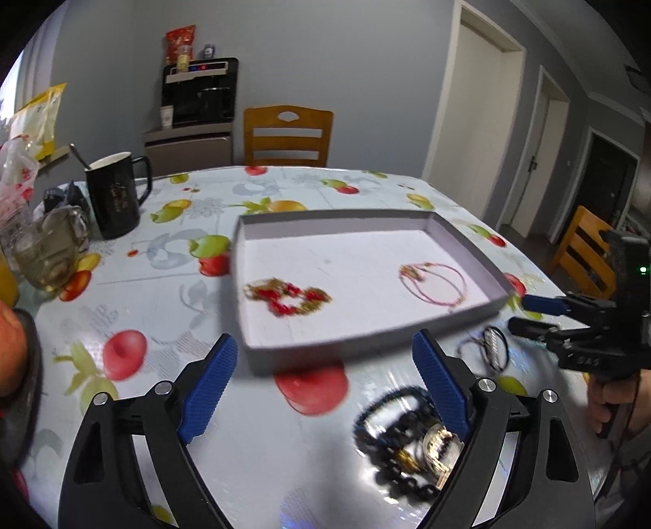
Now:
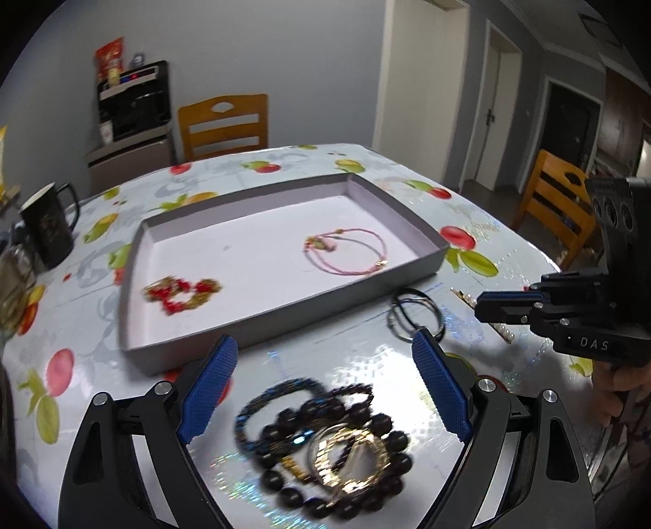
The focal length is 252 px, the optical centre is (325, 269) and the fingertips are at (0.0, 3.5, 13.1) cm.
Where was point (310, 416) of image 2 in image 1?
[426, 416]
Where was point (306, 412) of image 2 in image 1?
[423, 413]
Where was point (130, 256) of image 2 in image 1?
[234, 250]
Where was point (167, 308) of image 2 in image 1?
[276, 309]
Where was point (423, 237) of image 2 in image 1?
[495, 281]
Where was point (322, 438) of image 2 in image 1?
[431, 435]
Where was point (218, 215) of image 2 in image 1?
[312, 228]
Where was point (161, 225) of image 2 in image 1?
[256, 225]
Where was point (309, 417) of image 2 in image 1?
[425, 417]
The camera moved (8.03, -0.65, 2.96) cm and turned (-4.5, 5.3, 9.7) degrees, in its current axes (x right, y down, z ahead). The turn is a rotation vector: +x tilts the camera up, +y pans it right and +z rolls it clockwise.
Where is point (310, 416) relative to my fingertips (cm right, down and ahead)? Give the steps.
Same point in image 1: (426, 416)
Lens distortion: too large to triangulate
Depth ≈ 12.6 cm
Right of the camera ≈ -0.9 cm
Down from the camera ≈ 8.4 cm
From the fingertips = (right, down, depth) - fingertips = (-0.9, 8.4, 12.6) - (0.0, 3.5, 13.1) = (-0.9, 4.9, -0.5) cm
If I closed now, would that point be between the fingertips? no
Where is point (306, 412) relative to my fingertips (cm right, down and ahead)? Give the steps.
Same point in image 1: (423, 413)
Lens distortion: too large to triangulate
Depth ≈ 12.7 cm
Right of the camera ≈ -1.1 cm
Down from the camera ≈ 8.2 cm
From the fingertips = (right, down, depth) - fingertips = (-1.1, 8.2, 12.7) - (0.0, 3.5, 13.1) = (-1.1, 4.7, -0.4) cm
If I closed now, would that point be between the fingertips? no
